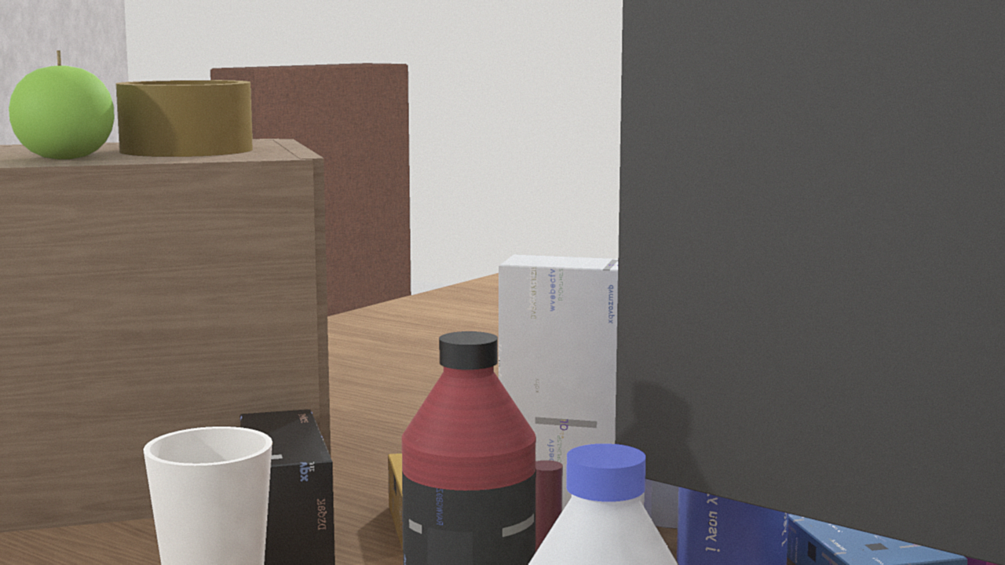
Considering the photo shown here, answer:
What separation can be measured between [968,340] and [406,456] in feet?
0.91

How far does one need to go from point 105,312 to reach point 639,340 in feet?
1.18

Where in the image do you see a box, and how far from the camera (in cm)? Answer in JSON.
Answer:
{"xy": [297, 489], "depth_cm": 80.3}

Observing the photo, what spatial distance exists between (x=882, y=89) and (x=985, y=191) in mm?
68

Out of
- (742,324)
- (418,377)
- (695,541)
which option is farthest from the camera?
(418,377)

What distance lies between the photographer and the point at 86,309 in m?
0.87

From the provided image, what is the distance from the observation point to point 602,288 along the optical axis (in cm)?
80.2

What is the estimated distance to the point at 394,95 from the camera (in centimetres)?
322.3

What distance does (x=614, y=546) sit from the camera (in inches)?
19.53

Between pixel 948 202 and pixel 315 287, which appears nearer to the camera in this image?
pixel 948 202

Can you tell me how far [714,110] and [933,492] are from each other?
0.712ft

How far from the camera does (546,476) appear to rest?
766 mm

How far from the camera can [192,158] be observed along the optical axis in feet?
2.95

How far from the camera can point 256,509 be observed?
709 millimetres

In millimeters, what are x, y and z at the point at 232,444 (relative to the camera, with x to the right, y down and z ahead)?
(-151, 91, 746)

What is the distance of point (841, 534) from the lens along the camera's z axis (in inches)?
31.59

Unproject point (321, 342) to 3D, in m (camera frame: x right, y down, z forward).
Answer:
(-0.124, 0.041, 0.916)

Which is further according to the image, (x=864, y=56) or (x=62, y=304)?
(x=62, y=304)
